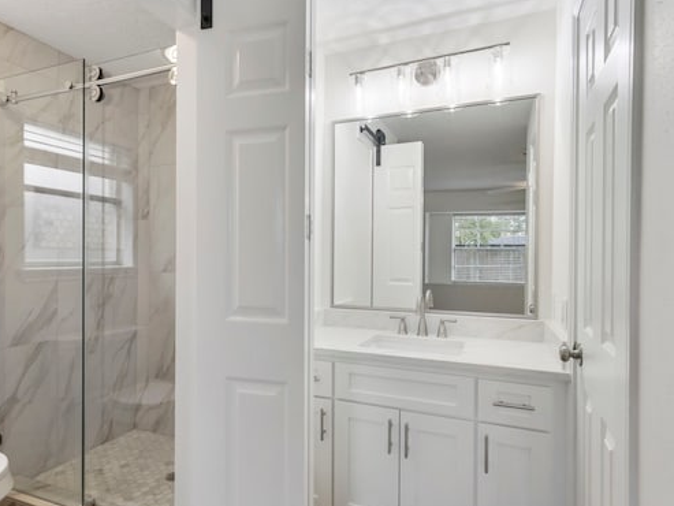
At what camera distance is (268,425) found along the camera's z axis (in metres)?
1.41

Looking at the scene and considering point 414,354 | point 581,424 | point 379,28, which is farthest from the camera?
point 379,28

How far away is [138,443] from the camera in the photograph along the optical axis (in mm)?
2603

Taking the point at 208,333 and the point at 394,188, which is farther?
the point at 394,188

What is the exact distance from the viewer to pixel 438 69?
233 cm

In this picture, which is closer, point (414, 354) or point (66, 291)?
point (414, 354)

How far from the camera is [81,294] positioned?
252 centimetres

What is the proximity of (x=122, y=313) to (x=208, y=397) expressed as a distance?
1585mm

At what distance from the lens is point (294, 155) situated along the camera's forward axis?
4.55ft

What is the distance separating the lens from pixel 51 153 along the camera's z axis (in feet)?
8.02

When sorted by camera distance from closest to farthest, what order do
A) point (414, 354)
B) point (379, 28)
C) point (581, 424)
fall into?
point (581, 424), point (414, 354), point (379, 28)

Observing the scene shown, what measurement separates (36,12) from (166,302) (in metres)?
1.71

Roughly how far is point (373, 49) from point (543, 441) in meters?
2.19

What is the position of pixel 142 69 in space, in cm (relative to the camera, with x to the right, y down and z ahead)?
(-107, -101, 231)

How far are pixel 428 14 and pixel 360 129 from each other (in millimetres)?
687

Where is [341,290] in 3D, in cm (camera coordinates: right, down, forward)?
(3, 24, 260)

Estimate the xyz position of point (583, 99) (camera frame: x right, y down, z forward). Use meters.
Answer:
(0.85, -0.53, 1.45)

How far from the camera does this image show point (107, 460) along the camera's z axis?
2.45 m

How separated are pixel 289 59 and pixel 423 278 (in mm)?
1412

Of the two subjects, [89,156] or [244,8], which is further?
[89,156]

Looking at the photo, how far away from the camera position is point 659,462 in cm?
72

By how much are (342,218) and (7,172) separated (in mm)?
1932

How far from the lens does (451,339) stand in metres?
2.19
